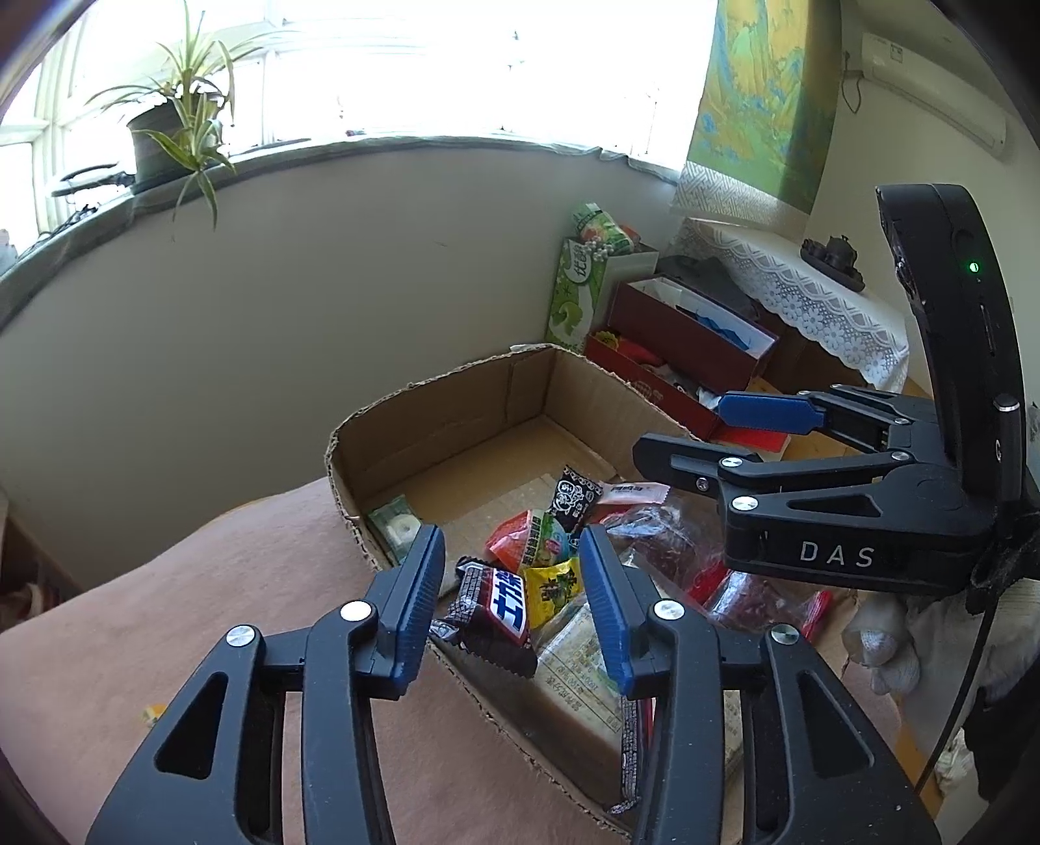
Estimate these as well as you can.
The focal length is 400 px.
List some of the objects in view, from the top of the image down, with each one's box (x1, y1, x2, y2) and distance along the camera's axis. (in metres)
1. green snack packet: [572, 203, 634, 255]; 0.681 m
2. cardboard box: [545, 239, 659, 353]; 0.743 m
3. cardboard box: [608, 277, 777, 394]; 0.689 m
4. dark red box: [585, 335, 721, 440]; 0.662 m
5. cardboard box: [326, 346, 686, 830]; 0.269 m
6. black snack packet: [548, 465, 603, 535]; 0.231 m
7. clear plastic snack bag: [602, 490, 722, 592]; 0.193 m
8. green snack packet: [367, 495, 421, 565]; 0.210 m
9. red candy packet: [485, 510, 571, 574]; 0.200 m
10. yellow candy packet: [521, 556, 584, 630]; 0.177 m
11. black snack packet: [430, 557, 538, 678]; 0.135 m
12. clear plastic snack bag: [705, 571, 833, 642]; 0.161 m
13. beige food package: [534, 603, 742, 775]; 0.131 m
14. black snack packet: [609, 697, 655, 815]; 0.106 m

